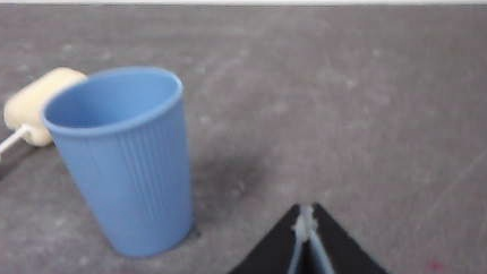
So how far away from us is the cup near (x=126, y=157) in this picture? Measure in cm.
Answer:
26.3 cm.
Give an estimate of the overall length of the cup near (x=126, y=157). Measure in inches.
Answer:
4.7 in.
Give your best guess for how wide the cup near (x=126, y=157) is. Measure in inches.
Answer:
2.6 in.
